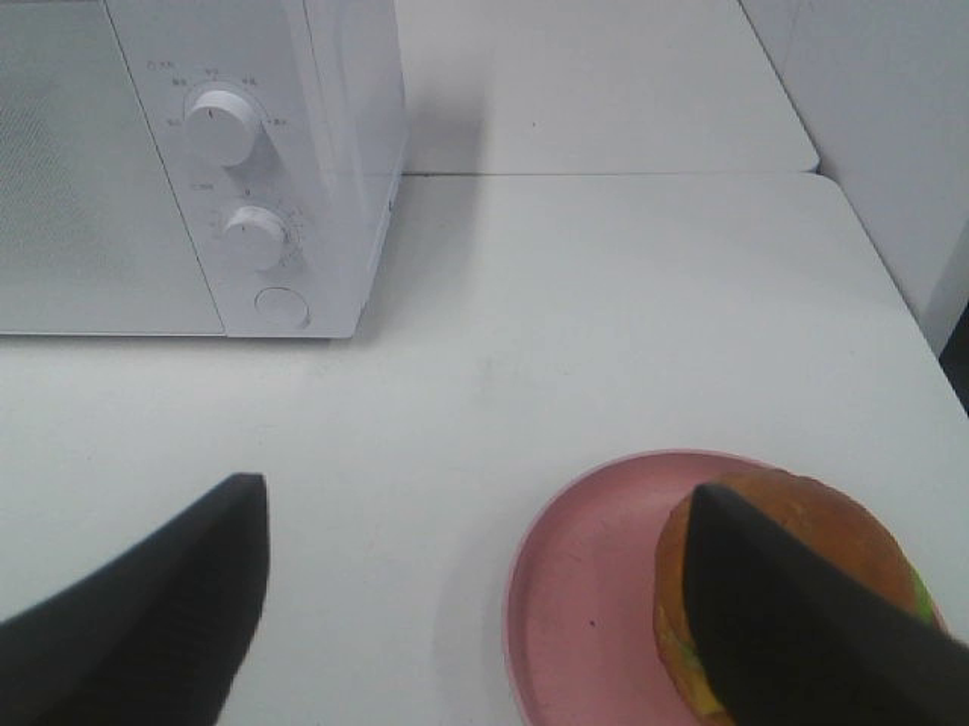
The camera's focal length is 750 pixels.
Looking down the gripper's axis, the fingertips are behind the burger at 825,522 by 155 mm.
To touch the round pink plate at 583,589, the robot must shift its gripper 57 mm to the right, 195 mm down and 222 mm forward.
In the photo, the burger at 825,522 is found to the right of the gripper.
